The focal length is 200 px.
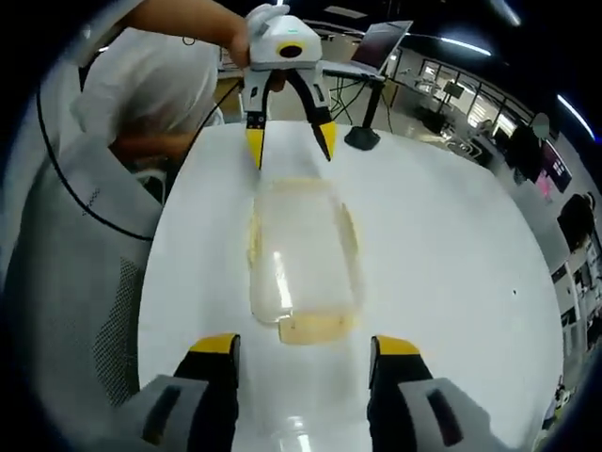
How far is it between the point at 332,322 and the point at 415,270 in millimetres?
124

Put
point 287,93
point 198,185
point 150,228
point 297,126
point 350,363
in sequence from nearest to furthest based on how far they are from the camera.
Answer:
1. point 350,363
2. point 150,228
3. point 198,185
4. point 297,126
5. point 287,93

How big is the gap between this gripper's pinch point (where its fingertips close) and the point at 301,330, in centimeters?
4.2

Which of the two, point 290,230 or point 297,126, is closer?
point 290,230

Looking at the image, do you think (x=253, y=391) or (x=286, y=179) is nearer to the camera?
(x=253, y=391)

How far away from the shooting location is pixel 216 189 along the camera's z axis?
0.250 meters

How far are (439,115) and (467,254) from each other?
4827mm

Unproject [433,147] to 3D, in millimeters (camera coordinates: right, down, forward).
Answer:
(431, -303, 496)

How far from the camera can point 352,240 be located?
225 millimetres

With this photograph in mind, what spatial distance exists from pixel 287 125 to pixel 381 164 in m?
0.225

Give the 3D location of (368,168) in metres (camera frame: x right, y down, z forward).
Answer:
(0.119, -0.128, 0.326)

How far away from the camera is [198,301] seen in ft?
0.532

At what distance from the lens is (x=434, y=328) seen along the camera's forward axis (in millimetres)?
169

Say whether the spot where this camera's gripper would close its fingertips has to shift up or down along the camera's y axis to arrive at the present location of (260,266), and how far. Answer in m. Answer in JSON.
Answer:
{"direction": "up", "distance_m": 0.028}

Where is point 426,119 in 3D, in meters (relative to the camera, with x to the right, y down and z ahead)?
(2.885, -2.788, 3.291)

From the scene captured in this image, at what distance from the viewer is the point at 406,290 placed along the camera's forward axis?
0.194 metres

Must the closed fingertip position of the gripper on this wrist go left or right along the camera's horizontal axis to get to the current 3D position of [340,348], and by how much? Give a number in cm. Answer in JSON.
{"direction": "right", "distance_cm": 2.3}

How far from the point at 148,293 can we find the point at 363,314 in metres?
0.221

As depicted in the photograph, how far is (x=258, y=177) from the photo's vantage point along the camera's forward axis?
27.3 cm

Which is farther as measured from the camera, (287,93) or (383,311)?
(287,93)

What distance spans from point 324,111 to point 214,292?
23.1cm

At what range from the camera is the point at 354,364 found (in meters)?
0.146

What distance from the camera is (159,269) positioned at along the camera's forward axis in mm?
173

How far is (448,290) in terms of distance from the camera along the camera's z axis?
198mm

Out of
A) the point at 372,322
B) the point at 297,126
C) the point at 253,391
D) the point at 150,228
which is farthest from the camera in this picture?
the point at 297,126

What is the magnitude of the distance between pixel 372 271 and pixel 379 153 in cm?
29.2

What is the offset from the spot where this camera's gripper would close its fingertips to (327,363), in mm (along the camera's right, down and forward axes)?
(11, 52, 17)
